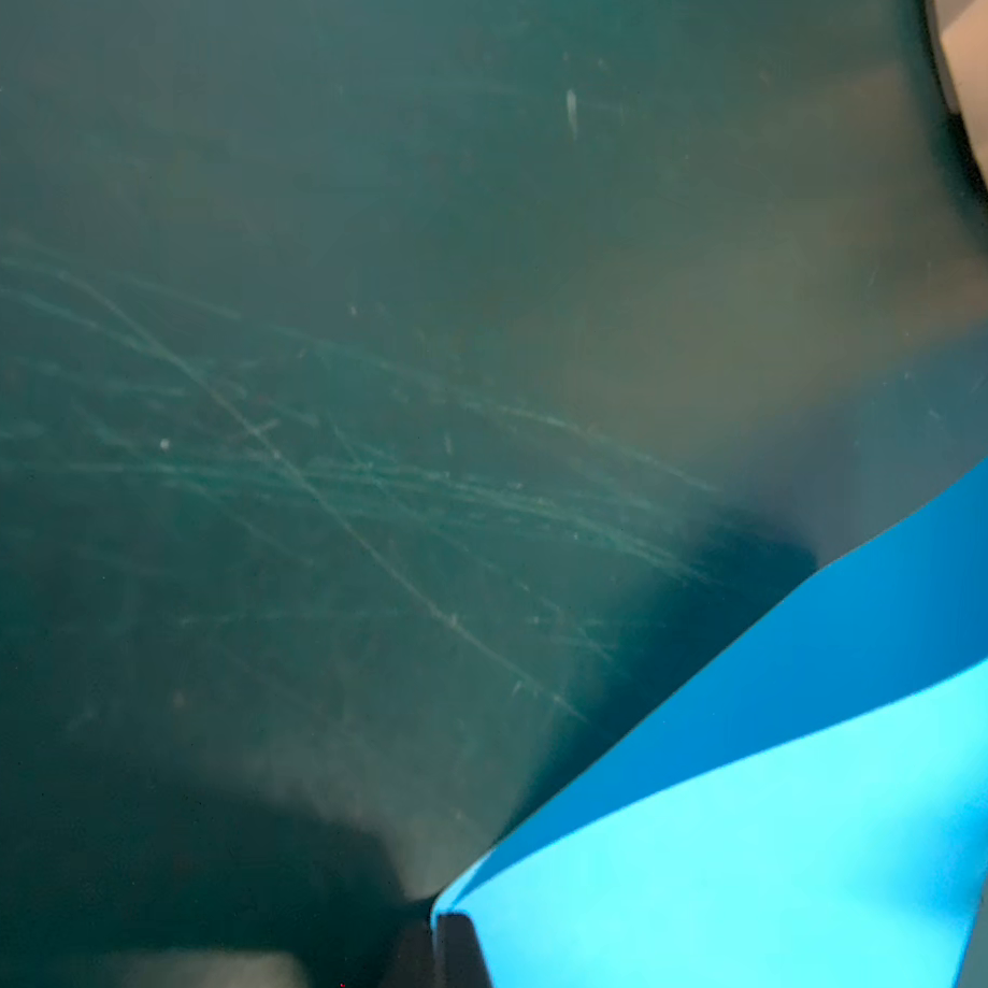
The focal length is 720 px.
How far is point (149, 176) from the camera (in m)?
0.09
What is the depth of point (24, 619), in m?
0.08
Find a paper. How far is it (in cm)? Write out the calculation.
Position in the image: (724, 910)
Edge pixels: (695, 676), (955, 979)
Span in the image = √((955 − 695)² + (979 − 676)²) = 399 px
Physical span ≈ 6.9 cm
Distance = focal length × physical span / span in the image = 720 × 6.9 / 399 = 12.5 cm
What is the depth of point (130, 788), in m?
0.08
